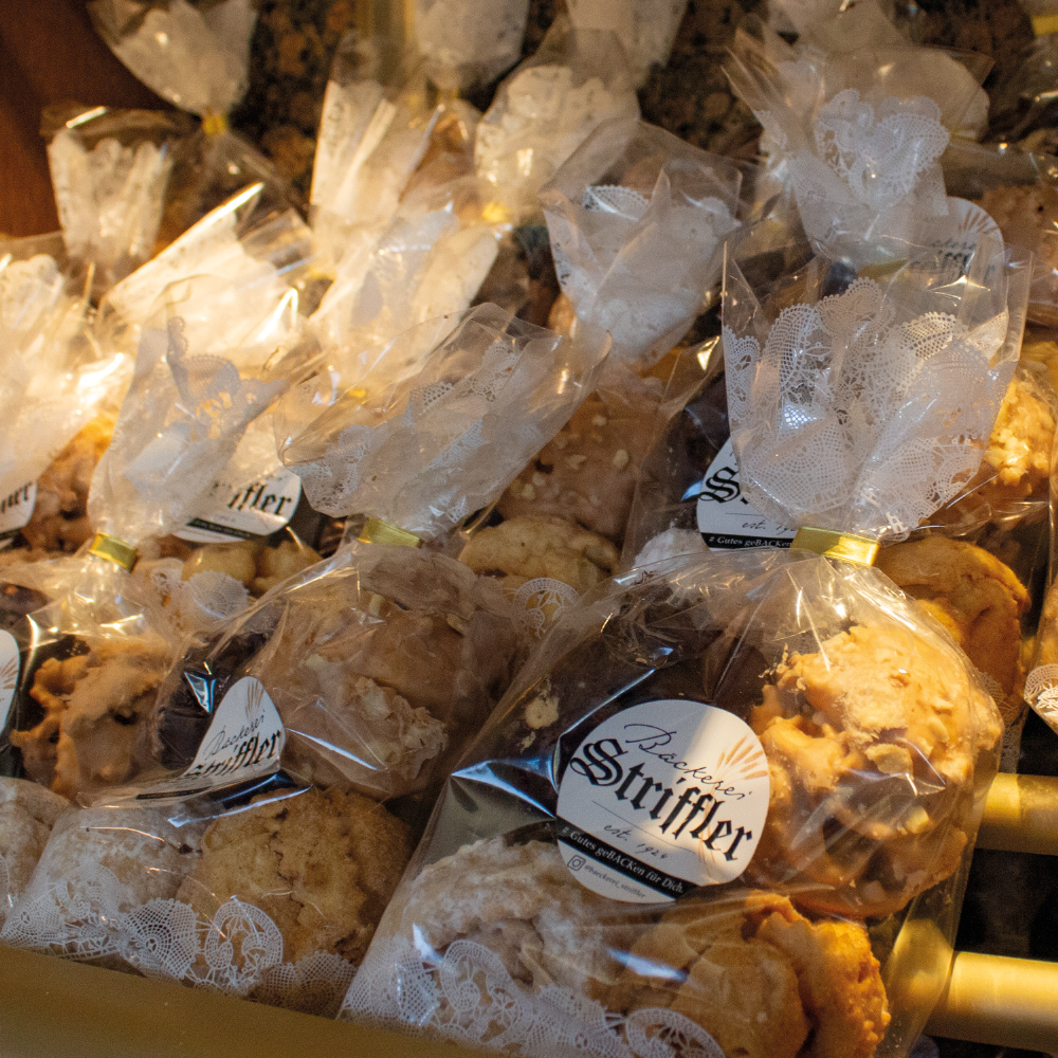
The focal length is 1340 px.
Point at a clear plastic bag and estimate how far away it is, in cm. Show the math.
Location: (856, 138)
Endpoints: (742, 32), (932, 222)
Span in pixels = √((932 − 742)² + (222 − 32)²) = 269 px
Real span ≈ 11.2 cm
Depth = focal length × real span / span in pixels = 1340 × 11.2 / 269 = 55.8 cm
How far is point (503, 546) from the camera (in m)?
0.55
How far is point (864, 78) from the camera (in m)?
0.57
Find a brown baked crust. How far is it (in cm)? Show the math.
Location: (306, 868)
Endpoints: (196, 865), (401, 870)
Span in pixels = √((401 − 196)² + (870 − 865)²) = 205 px
Real span ≈ 7.1 cm
Depth = focal length × real span / span in pixels = 1340 × 7.1 / 205 = 46.4 cm
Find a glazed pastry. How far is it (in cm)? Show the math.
Location: (968, 604)
Endpoints: (915, 541), (1023, 687)
Span in pixels = √((1023 − 915)² + (687 − 541)²) = 182 px
Real span ≈ 6.6 cm
Depth = focal length × real span / span in pixels = 1340 × 6.6 / 182 = 48.6 cm
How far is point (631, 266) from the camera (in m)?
0.60
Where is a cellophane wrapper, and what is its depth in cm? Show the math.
Location: (435, 416)
Endpoints: (298, 473), (606, 349)
Span in pixels = √((606 − 298)² + (473 − 349)²) = 332 px
Real span ≈ 13.1 cm
Depth = focal length × real span / span in pixels = 1340 × 13.1 / 332 = 52.9 cm
